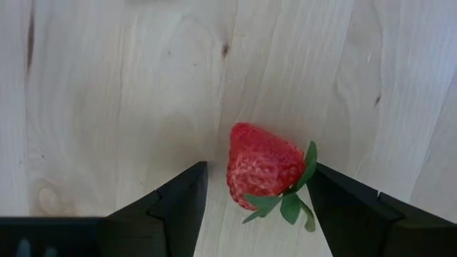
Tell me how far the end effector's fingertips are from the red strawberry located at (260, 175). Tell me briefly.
The gap is 2.7 centimetres.
